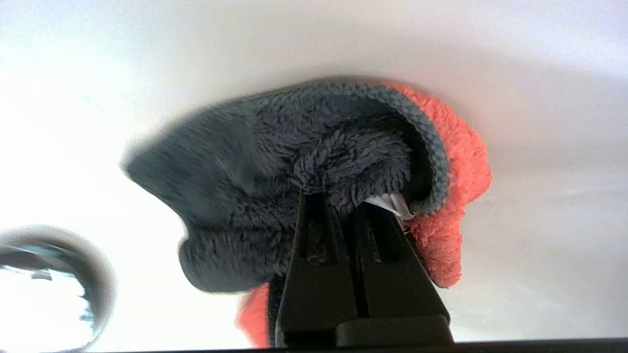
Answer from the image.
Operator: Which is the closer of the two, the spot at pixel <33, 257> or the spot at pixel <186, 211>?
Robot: The spot at pixel <186, 211>
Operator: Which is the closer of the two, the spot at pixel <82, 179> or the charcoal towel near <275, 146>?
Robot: The charcoal towel near <275, 146>
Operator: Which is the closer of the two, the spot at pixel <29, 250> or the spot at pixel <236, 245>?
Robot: The spot at pixel <236, 245>
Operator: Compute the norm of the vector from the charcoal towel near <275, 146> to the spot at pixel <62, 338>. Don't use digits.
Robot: Seventeen centimetres
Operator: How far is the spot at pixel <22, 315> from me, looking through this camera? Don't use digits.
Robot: Seventeen centimetres
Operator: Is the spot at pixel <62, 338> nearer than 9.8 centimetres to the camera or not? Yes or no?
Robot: No
